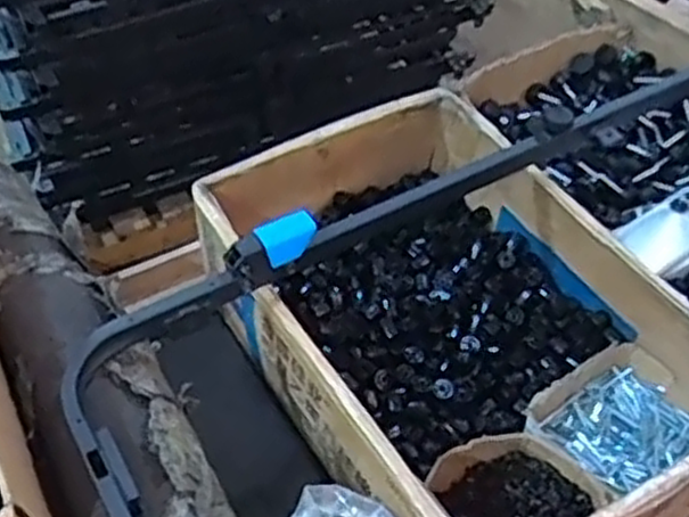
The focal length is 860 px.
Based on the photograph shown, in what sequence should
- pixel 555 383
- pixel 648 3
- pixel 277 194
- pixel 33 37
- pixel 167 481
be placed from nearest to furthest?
pixel 167 481
pixel 555 383
pixel 277 194
pixel 648 3
pixel 33 37

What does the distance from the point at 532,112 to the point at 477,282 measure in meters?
0.313

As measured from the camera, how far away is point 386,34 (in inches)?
95.20

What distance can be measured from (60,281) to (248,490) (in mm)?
347

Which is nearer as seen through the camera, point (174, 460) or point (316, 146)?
point (174, 460)

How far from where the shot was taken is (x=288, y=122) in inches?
83.11

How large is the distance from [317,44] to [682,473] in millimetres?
2064

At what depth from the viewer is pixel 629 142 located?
1210mm

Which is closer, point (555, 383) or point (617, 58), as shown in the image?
point (555, 383)

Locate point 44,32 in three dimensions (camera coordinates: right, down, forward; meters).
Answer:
(-0.534, -0.403, 1.535)

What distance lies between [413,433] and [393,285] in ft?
0.580

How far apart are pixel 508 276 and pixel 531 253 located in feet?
0.140

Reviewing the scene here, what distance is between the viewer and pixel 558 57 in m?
1.255

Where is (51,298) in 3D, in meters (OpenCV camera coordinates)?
(-0.280, 0.038, 0.811)

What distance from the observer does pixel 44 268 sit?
33.21 inches

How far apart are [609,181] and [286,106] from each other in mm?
1075

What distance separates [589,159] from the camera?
3.761 feet

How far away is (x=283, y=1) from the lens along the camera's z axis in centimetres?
177.8

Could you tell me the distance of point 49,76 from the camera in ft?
5.172

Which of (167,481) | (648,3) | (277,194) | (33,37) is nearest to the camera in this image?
(167,481)

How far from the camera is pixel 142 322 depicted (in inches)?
29.81

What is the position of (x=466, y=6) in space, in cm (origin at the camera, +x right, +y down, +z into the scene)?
(29.1, -60.6, 213.2)

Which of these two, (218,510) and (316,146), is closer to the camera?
(218,510)
